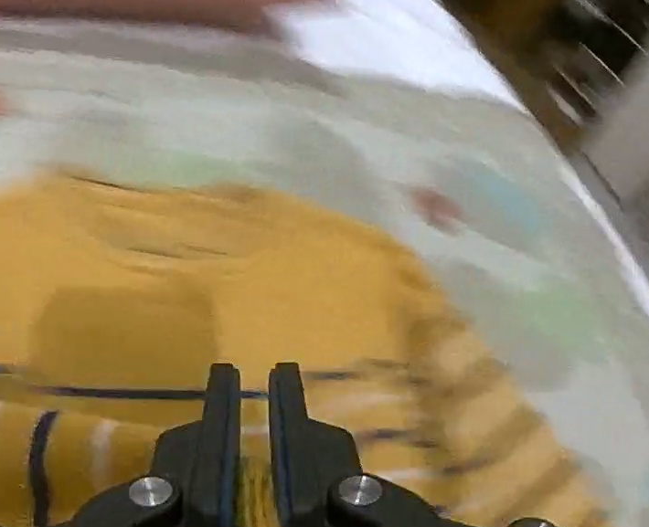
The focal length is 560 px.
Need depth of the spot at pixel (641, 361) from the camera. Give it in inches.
17.6 in
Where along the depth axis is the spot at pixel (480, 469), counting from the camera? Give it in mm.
289 mm
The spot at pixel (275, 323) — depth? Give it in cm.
31.8 cm
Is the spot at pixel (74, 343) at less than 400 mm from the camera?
yes
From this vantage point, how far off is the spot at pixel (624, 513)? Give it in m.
0.333 m
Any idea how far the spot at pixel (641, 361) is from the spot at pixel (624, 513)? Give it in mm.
160 mm
